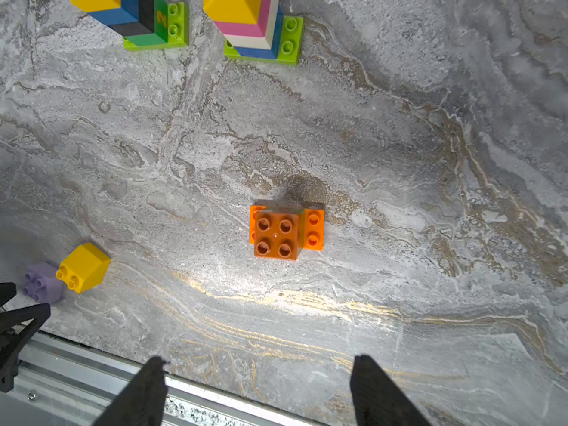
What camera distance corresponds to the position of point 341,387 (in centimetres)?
26.1

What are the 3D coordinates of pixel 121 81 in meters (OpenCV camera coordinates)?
(-0.160, -0.121, 0.272)

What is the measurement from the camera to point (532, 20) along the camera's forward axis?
0.210m

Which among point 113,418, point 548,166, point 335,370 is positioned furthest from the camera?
point 335,370

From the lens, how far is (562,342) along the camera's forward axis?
0.744 ft

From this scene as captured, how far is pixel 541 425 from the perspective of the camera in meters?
0.235

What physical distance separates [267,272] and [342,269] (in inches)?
2.61

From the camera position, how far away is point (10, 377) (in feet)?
1.072

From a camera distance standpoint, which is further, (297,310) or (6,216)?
(6,216)

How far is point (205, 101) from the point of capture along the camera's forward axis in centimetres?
25.8

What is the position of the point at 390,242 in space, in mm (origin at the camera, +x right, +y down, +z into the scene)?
(85, 22, 242)

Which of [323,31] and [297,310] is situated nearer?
[323,31]

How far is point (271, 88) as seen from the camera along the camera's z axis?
0.808 ft

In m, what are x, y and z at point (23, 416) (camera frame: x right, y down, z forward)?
(-0.322, 0.235, 0.335)

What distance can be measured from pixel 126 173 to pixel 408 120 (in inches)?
10.29

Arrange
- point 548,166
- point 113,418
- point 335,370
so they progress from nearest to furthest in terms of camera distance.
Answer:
point 113,418 → point 548,166 → point 335,370

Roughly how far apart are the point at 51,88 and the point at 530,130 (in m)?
0.432

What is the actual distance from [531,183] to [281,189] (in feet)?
0.595

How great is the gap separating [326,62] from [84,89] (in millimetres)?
243

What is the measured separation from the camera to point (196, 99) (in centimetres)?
26.0

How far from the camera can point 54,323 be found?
318mm

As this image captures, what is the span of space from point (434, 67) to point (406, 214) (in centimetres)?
10.4

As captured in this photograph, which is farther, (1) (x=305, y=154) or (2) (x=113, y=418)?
(1) (x=305, y=154)
